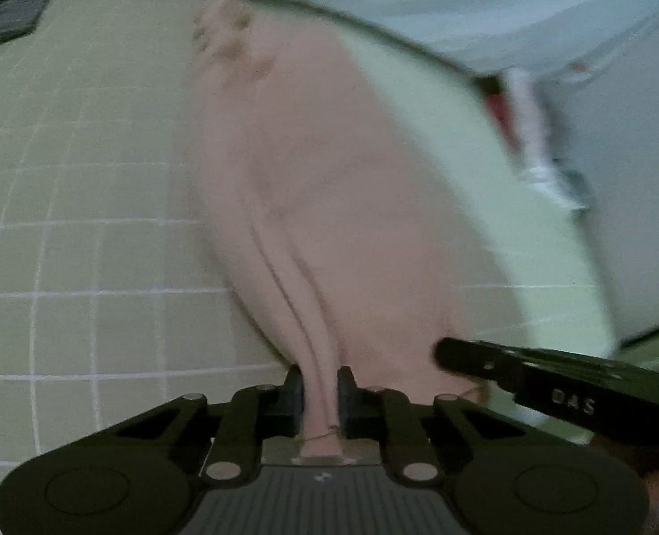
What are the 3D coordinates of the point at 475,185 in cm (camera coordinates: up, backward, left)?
(9.7, -35.1, -16.8)

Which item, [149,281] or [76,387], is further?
[149,281]

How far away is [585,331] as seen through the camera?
0.358m

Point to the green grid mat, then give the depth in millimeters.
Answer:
(77, 239), 135 millimeters

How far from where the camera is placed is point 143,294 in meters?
0.140

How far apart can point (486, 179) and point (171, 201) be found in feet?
1.189

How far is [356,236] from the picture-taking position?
19.6cm

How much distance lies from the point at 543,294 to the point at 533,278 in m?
0.022

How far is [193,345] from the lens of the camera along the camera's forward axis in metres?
0.141

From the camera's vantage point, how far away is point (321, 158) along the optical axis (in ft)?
0.708

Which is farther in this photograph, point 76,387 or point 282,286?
point 282,286

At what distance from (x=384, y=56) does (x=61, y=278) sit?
0.520m

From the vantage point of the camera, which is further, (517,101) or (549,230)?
(517,101)

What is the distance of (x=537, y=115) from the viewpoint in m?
0.507

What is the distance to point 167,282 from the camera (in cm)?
14.9

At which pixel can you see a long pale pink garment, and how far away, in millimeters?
(322, 185), 205 millimeters

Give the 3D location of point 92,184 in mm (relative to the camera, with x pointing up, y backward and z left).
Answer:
(51, -151, 135)

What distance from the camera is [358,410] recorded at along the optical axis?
0.290 ft

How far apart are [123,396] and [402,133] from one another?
0.335m
